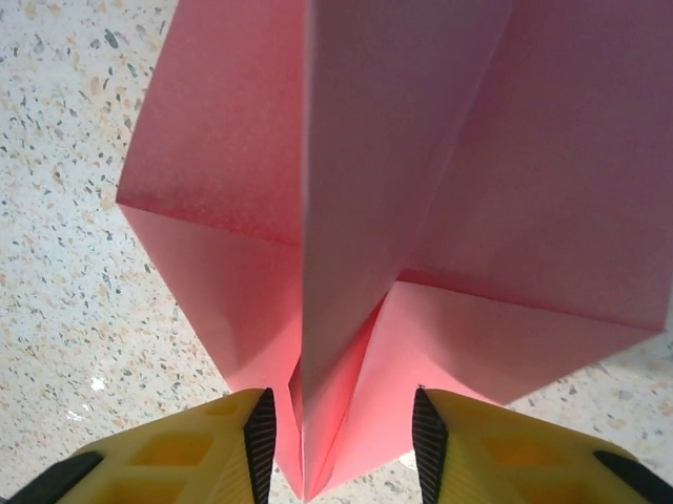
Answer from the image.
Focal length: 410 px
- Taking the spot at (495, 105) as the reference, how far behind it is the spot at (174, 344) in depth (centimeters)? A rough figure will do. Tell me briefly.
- I'd say 7 centimeters.
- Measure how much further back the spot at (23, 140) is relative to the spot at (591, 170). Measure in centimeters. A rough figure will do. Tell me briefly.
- 6 centimeters farther.
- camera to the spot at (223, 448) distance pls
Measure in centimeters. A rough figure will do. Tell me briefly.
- I'd say 6 centimeters.
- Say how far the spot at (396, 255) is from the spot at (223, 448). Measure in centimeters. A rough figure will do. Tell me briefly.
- I get 4 centimeters.
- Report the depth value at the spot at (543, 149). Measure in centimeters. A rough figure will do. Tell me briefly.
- That's 8 centimeters.
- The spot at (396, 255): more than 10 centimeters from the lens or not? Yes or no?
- no
